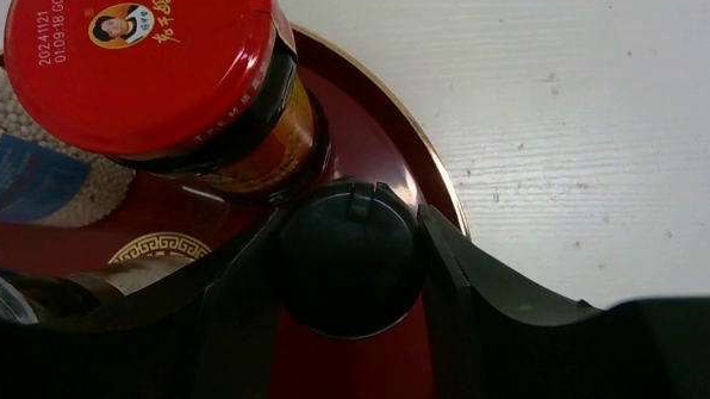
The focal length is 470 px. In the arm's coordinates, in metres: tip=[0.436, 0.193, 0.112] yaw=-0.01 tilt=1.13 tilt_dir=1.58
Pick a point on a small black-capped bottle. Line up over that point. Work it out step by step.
Small black-capped bottle: at (348, 267)
Going straight down, the gripper lands at: (352, 218)
Offset right in the image ≈ 0.002 m
Offset up in the image ≈ -0.016 m
Image right, in the arm's axes = (cos(yaw), sin(yaw)) = (cos(-0.01), sin(-0.01)) = (1.000, -0.010)
Image up, in the arm's axes = (-sin(yaw), cos(yaw)) = (0.010, 1.000)
Move = offset right × image right + offset up × image up = 0.002 × (1.000, -0.010) + (-0.016) × (0.010, 1.000) = (0.002, -0.016) m
Target = tip + move = (0.436, 0.193) + (0.002, -0.016) = (0.438, 0.177) m
Distance to move = √(0.002² + (-0.016)²) = 0.016 m
Lined up to begin with (within 0.02 m)? 0.016 < 0.02, so yes
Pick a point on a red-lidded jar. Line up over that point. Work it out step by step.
Red-lidded jar: at (145, 29)
Going straight down, the gripper lands at: (352, 218)
Offset right in the image ≈ -0.043 m
Offset up in the image ≈ 0.039 m
Image right, in the arm's axes = (cos(yaw), sin(yaw)) = (cos(-0.01), sin(-0.01)) = (1.000, -0.010)
Image up, in the arm's axes = (-sin(yaw), cos(yaw)) = (0.010, 1.000)
Move = offset right × image right + offset up × image up = -0.043 × (1.000, -0.010) + 0.039 × (0.010, 1.000) = (-0.043, 0.039) m
Target = tip + move = (0.436, 0.193) + (-0.043, 0.039) = (0.393, 0.232) m
Distance to move = √((-0.043)² + 0.039²) = 0.058 m
Lined up to begin with (within 0.02 m)? 0.058 ≥ 0.02, so no
